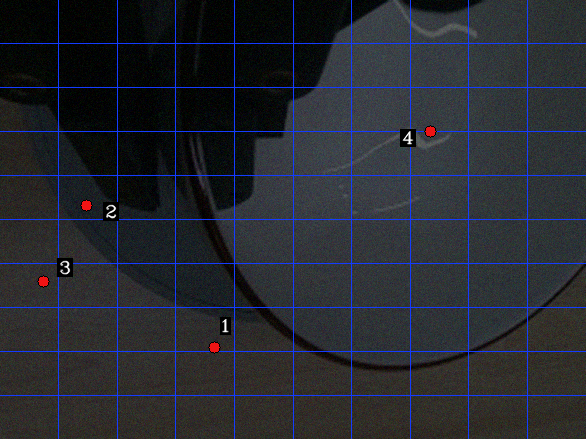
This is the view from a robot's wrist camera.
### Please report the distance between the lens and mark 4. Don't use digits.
Eighteen centimetres

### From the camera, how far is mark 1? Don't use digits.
Eighteen centimetres

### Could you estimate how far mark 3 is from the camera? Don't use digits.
Sixteen centimetres

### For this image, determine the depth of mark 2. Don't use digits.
Fifteen centimetres

